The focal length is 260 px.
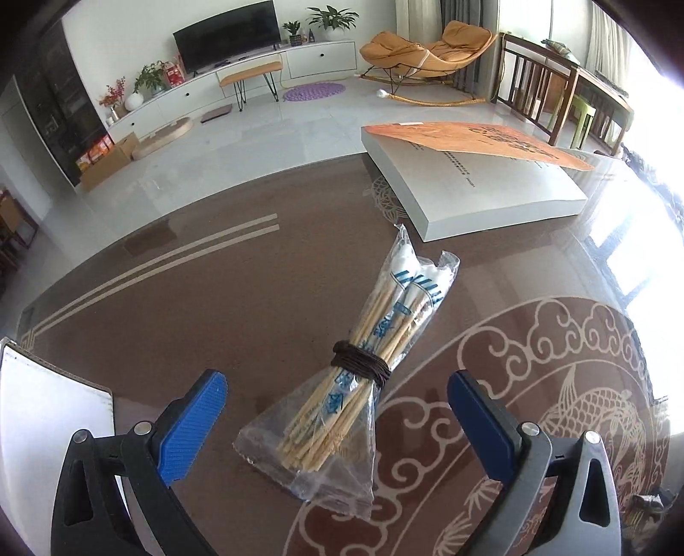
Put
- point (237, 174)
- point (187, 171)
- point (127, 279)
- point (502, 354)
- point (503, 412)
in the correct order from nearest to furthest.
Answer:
1. point (503, 412)
2. point (502, 354)
3. point (127, 279)
4. point (237, 174)
5. point (187, 171)

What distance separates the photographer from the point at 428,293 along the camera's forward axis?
12.6cm

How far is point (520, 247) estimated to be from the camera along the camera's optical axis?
6.73 inches

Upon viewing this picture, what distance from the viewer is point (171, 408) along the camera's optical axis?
74 mm

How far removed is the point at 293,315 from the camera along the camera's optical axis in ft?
0.533

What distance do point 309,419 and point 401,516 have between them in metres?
0.077

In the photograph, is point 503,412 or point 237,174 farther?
point 237,174

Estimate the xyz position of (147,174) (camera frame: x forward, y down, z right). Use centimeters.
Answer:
(138.7, -87.6, -134.9)

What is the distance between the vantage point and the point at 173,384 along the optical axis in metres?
0.146

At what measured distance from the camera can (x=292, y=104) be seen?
5.055 ft

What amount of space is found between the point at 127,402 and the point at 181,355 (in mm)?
66

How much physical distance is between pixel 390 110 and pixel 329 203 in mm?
1605

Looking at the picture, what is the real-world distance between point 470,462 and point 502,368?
0.059m

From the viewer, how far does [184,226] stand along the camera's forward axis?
0.219 m

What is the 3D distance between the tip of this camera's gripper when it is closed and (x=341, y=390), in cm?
2.1

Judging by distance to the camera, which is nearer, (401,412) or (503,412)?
(503,412)

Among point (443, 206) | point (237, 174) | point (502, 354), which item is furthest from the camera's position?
point (237, 174)

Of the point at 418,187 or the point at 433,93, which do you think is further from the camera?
the point at 433,93

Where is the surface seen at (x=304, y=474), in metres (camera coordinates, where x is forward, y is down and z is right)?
(0.117, 0.095, -0.017)

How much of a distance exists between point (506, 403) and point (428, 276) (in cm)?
9.0

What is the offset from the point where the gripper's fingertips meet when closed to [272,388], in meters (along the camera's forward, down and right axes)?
(0.011, 0.018, -0.036)

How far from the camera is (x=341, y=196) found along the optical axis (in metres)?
0.211

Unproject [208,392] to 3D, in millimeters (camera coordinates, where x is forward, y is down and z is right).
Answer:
(92, 39, -51)

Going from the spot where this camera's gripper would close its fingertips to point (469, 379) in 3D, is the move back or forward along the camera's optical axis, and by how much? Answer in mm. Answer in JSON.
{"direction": "back", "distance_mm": 36}

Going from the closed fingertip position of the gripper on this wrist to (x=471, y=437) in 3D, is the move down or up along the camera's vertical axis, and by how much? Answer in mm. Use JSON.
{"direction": "down", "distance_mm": 19}

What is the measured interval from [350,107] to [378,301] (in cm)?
176.8

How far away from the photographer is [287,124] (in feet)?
4.459
